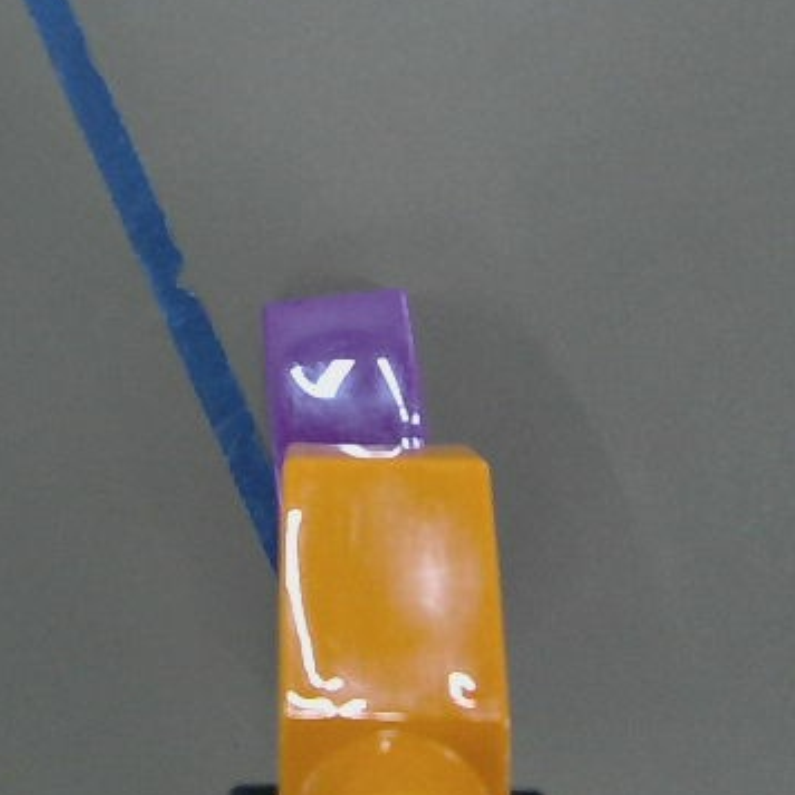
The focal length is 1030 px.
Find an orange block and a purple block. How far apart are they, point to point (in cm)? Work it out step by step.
Orange block: at (394, 693), depth ≈ 14.5 cm
Purple block: at (342, 374), depth ≈ 21.5 cm
Gap across the image ≈ 3.9 cm
Depth gap = 21.5 - 14.5 = 7.0 cm
Total distance = √(gap across the image² + depth gap²) = √(3.9² + 7.0²) = 8.0 cm
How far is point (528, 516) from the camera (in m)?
0.231
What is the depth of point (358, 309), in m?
0.221
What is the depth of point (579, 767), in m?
0.227
